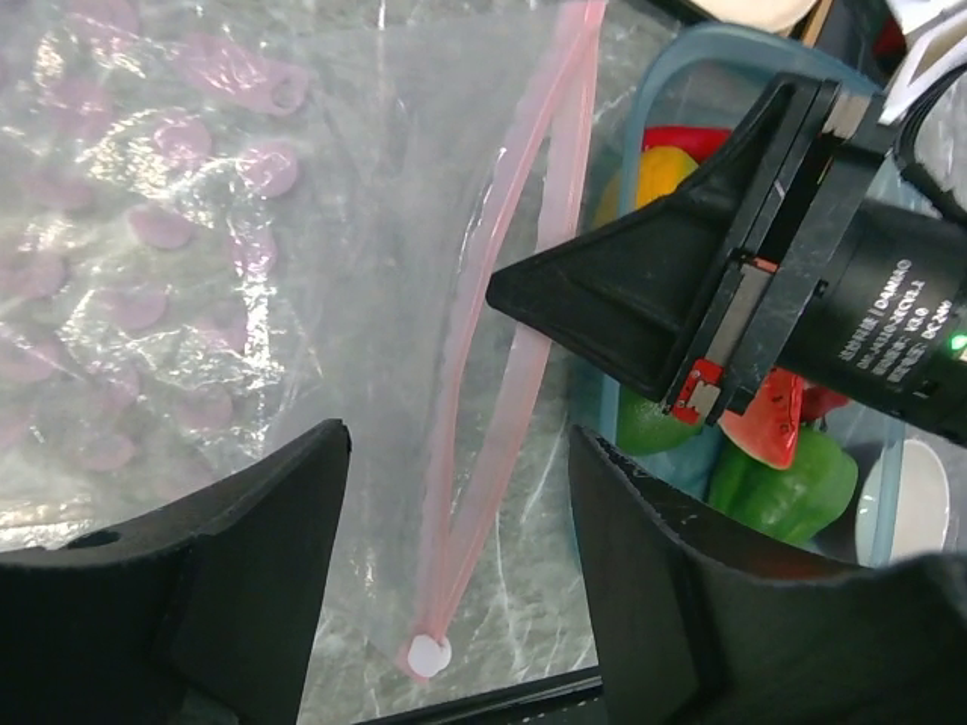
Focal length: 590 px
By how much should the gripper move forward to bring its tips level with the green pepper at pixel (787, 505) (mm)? About 90 mm.
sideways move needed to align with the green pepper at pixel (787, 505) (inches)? Right: 7.8 in.
